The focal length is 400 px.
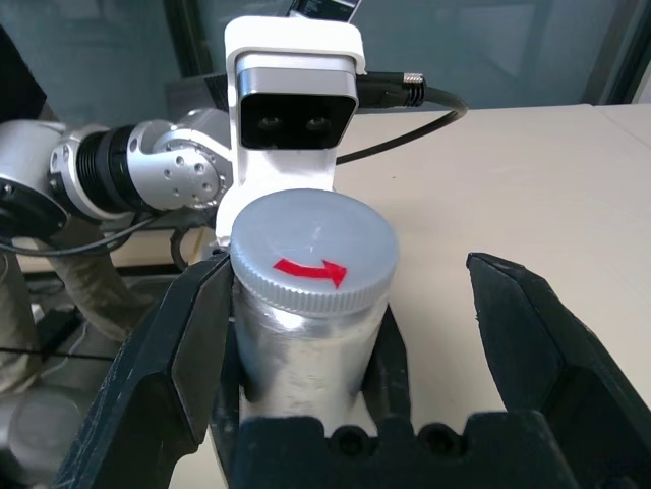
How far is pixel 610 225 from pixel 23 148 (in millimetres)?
555

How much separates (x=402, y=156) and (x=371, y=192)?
11.6 centimetres

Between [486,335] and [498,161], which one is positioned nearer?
[486,335]

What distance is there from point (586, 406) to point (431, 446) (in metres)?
0.036

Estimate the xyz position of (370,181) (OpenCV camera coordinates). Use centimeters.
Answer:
(7.5, -8.7, 54.9)

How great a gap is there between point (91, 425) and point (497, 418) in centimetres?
6.5

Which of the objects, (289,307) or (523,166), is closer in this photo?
(289,307)

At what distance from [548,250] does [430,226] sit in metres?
0.124

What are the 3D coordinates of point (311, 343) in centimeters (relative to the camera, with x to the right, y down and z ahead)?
(-0.1, 2.9, 11.9)

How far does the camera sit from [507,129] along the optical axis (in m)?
0.668

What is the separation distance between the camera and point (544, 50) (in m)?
1.034

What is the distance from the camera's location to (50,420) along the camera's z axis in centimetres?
44.1

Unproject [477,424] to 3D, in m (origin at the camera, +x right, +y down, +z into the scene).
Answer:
(0.025, 0.028, 0.062)

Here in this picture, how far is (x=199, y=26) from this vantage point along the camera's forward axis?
90.8cm

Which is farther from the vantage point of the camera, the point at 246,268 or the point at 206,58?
the point at 206,58

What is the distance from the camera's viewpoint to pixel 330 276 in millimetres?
112

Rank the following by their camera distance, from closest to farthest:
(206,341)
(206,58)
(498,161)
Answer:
(206,341) → (498,161) → (206,58)

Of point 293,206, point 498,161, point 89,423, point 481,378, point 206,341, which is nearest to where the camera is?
point 89,423

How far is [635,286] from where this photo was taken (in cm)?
37.0

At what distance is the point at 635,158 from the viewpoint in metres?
0.569

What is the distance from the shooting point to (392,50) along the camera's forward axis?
1.028 meters

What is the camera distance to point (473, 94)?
3.642 feet

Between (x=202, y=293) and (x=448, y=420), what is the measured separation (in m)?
0.247
